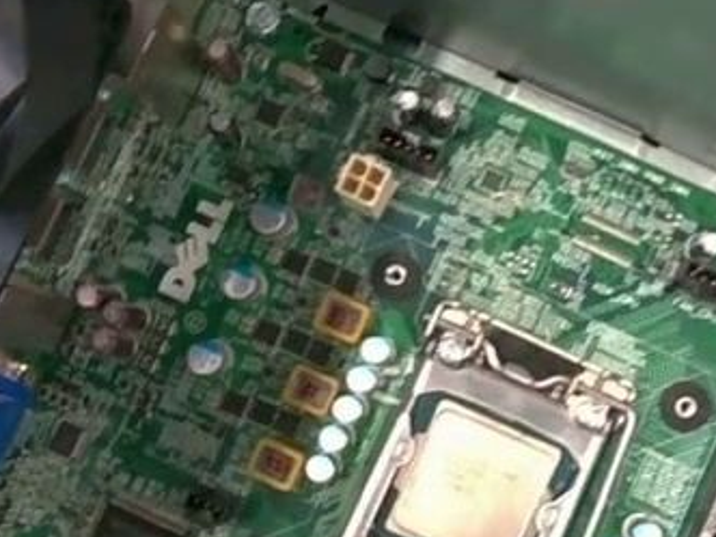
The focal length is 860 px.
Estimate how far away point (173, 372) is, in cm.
20.4
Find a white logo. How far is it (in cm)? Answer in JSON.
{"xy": [195, 251], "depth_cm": 20.5}
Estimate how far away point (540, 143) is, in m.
0.21
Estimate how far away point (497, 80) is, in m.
0.21
